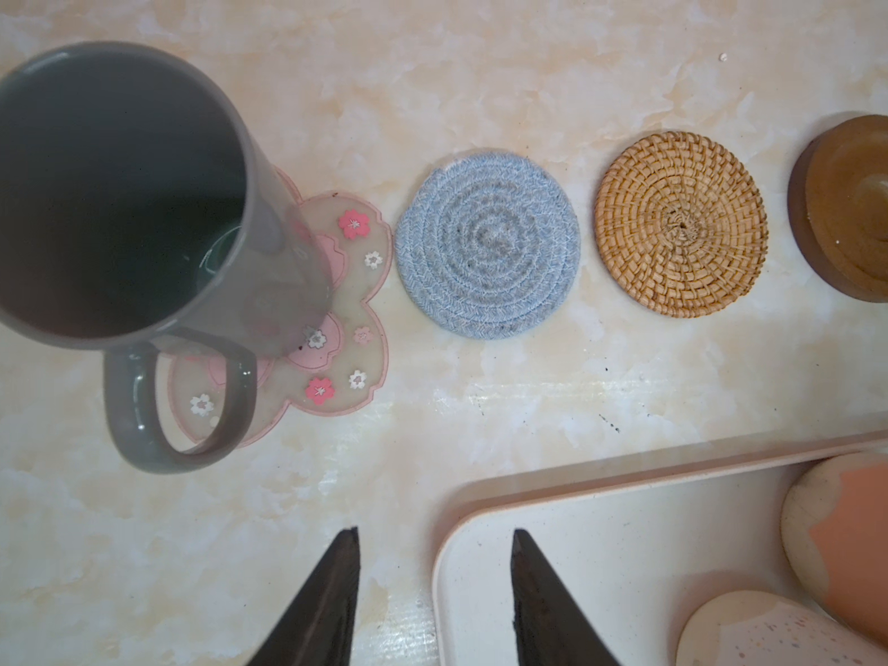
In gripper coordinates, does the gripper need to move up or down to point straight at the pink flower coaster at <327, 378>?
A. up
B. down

B

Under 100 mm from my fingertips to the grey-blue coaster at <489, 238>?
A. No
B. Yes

A

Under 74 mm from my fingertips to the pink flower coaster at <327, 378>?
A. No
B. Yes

A

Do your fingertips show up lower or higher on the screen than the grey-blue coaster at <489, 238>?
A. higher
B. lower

B

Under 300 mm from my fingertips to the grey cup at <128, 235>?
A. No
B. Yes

B

